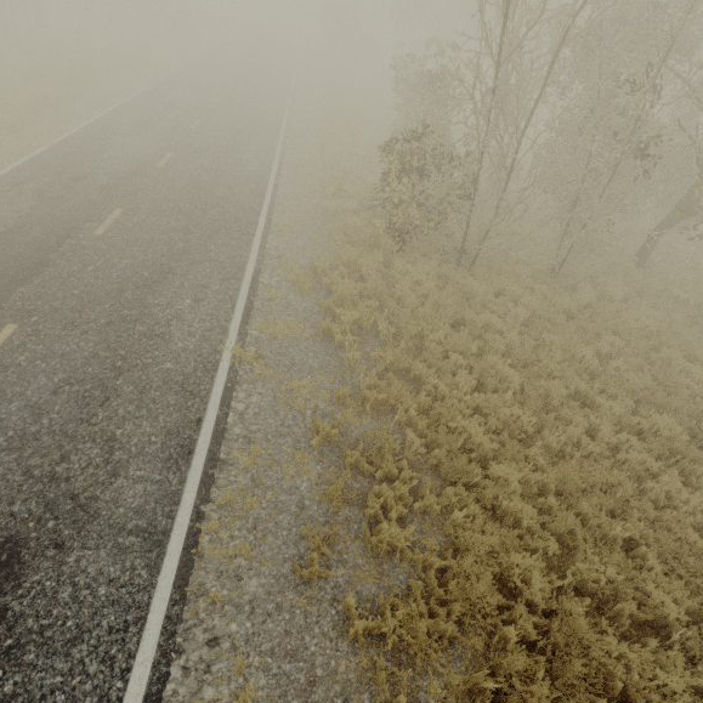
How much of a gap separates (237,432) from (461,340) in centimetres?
525

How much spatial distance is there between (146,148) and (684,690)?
18953 millimetres

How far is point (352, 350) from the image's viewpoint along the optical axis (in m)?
8.15

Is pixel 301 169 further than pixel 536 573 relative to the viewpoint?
Yes

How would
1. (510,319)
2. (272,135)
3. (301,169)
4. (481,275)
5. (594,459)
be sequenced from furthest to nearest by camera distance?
(272,135)
(301,169)
(481,275)
(510,319)
(594,459)

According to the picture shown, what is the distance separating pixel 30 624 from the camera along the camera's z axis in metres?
4.07

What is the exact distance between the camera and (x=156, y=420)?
241 inches

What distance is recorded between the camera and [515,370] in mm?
8666

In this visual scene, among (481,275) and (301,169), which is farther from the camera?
(301,169)

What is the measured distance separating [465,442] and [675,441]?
4.61m

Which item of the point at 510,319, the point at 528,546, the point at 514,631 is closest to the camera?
the point at 514,631

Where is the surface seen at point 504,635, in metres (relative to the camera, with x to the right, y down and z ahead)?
(1.94, 3.60, 4.77)

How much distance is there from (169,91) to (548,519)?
25.5 metres

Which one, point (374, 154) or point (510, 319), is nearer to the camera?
point (510, 319)

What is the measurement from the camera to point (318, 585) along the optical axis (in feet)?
16.1

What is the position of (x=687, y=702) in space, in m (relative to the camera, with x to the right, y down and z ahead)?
(4.27, 4.46, 4.69)

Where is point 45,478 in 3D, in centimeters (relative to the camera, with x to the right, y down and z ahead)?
(-398, 167, 517)

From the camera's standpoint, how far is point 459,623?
16.0 ft

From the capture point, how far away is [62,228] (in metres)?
9.59

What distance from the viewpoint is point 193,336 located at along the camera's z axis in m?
7.66

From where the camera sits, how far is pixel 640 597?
5.31 meters
